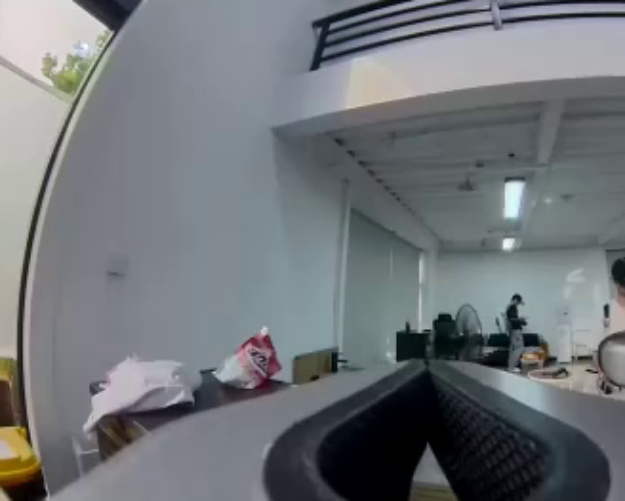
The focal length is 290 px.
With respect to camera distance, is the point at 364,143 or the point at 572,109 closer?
the point at 572,109

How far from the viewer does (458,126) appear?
2007mm

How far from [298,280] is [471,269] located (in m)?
3.93

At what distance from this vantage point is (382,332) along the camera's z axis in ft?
12.68

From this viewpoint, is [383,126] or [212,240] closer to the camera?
[212,240]

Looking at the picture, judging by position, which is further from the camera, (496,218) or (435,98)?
(496,218)

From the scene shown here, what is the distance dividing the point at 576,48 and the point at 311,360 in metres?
2.95

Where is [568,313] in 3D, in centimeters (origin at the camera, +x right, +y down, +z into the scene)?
(462.6, 136.9, 390.4)

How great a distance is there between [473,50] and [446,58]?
0.18 metres

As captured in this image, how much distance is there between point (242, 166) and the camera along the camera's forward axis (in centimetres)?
196.0

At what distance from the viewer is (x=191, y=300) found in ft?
5.48

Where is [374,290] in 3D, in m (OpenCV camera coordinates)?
(0.792, 0.539, 3.757)

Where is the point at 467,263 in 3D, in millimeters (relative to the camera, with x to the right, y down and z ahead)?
(2882, 308, 4882)

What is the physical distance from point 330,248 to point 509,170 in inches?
79.65

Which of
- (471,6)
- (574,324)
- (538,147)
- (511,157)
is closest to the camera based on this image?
(471,6)

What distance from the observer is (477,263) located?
480.5 cm

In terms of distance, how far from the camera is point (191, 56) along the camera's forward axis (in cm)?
154.4

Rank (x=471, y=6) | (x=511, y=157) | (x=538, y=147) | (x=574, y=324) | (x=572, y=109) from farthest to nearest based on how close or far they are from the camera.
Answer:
(x=574, y=324)
(x=511, y=157)
(x=538, y=147)
(x=471, y=6)
(x=572, y=109)

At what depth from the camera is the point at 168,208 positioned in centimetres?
155.8

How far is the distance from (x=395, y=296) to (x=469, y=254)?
183.8 cm

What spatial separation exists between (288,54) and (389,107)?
118.6 centimetres

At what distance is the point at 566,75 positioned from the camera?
3.075ft

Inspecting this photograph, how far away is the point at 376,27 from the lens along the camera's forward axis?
2033 millimetres
